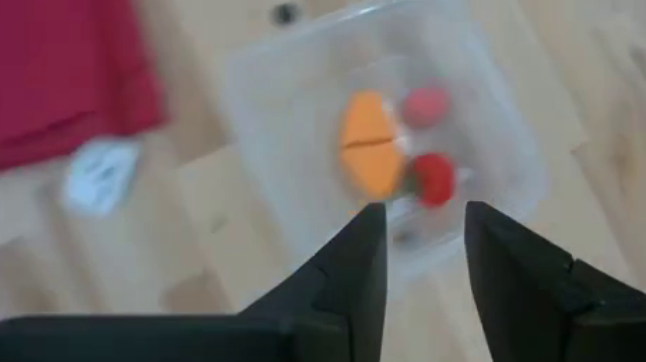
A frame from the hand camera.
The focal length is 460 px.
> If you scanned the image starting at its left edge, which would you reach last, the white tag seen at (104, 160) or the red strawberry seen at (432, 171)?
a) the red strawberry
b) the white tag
a
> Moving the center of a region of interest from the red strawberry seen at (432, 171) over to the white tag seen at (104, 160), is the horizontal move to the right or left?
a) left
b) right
a
